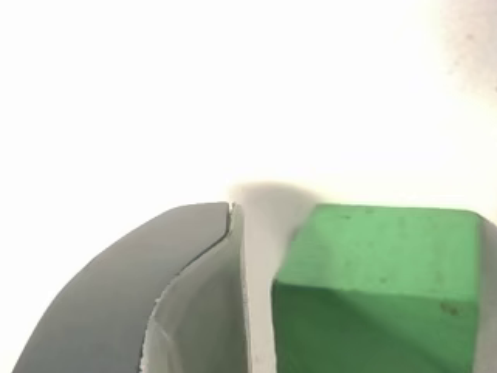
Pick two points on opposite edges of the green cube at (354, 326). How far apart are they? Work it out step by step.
Actual size ≈ 3.7 cm
Opposite edges: (274, 323), (475, 332)
Apparent size = sqrt((475 - 274)^2 + (332 - 323)^2) = 201 px
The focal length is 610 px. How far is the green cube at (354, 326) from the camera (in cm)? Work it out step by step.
Distance = focal length * actual size / apparent size = 610 * 3.7 / 201 = 11.2 cm
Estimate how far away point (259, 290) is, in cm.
16.9
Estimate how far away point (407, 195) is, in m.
0.142
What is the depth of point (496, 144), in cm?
12.9
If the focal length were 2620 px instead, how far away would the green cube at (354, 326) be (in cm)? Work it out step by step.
Distance = focal length * actual size / apparent size = 2620 * 3.7 / 201 = 48.2 cm
